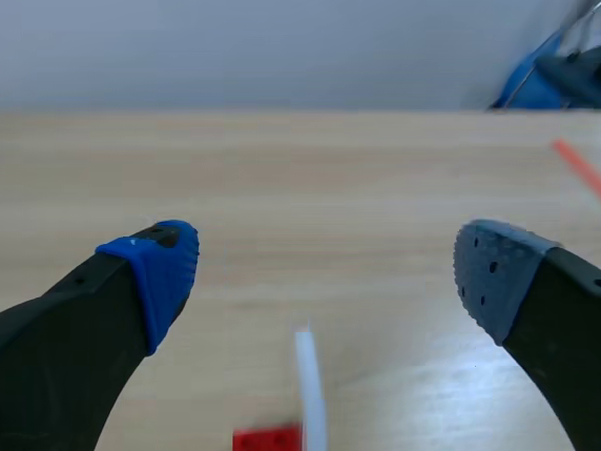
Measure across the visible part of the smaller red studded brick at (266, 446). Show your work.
Physical span ≈ 3.3 cm
Edge pixels: (232, 446), (301, 446)
Span in the image = 301 − 232 = 69 px
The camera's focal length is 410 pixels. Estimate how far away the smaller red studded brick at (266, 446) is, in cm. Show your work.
Depth = focal length × physical span ÷ span in the image = 410 × 3.3 ÷ 69 = 19.6 cm
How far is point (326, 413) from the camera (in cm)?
22.2
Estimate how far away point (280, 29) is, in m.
0.866
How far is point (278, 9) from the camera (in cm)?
83.4
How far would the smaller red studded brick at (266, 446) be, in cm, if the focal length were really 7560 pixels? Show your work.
Depth = focal length × physical span ÷ span in the image = 7560 × 3.3 ÷ 69 = 361.6 cm
